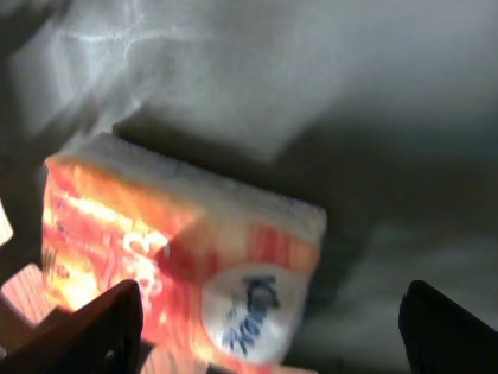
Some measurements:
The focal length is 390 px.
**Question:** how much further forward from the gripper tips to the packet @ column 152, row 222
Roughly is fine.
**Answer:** 0.01 m.

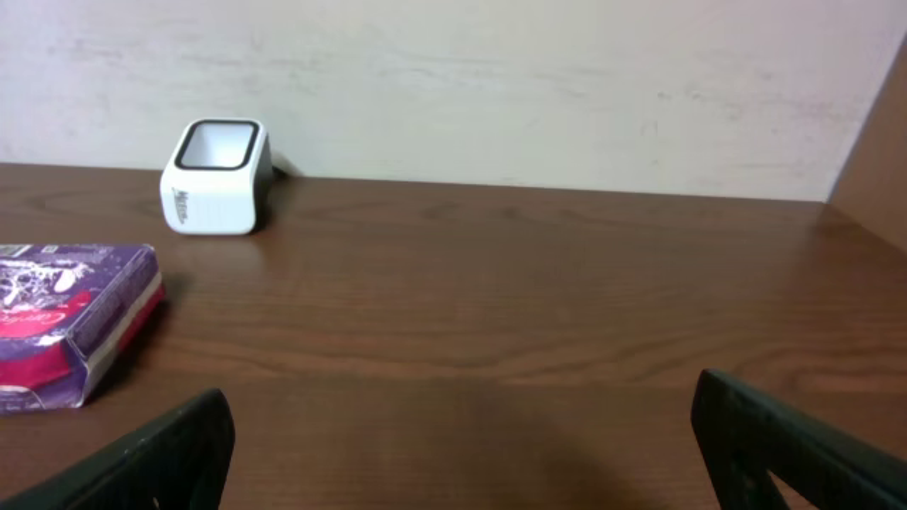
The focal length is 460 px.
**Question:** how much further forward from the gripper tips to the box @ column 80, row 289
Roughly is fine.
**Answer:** 0.18 m.

